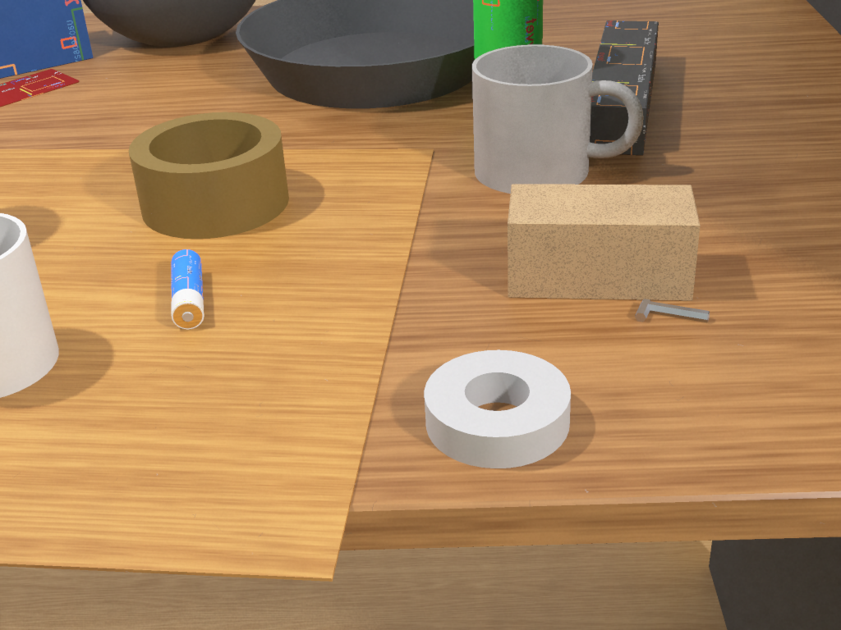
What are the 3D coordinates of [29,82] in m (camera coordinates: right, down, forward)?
(-0.360, -0.214, 1.004)

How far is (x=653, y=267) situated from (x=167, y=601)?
3.995 feet

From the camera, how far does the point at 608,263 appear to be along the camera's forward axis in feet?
2.052

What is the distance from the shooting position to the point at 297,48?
103.7 centimetres

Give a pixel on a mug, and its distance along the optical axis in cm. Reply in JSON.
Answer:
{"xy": [540, 116], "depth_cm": 72.9}

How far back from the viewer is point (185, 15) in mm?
1015

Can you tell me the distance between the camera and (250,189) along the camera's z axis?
71.8 centimetres

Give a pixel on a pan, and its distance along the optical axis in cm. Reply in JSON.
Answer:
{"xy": [362, 43], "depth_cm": 104.1}

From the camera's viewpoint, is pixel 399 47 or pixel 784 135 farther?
pixel 399 47

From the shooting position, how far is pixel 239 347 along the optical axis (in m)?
0.612

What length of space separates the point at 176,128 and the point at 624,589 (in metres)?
1.103

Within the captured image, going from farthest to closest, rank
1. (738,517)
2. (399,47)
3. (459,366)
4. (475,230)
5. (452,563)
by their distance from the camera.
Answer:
1. (452,563)
2. (399,47)
3. (475,230)
4. (459,366)
5. (738,517)

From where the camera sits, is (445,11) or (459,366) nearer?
(459,366)

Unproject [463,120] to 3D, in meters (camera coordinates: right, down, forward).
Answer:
(0.035, -0.157, 0.880)

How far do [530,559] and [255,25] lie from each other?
979 mm

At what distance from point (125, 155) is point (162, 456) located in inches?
15.10

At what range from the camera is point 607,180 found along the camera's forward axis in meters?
0.773

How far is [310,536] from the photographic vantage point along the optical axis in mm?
482

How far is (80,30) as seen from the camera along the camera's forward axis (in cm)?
103.7
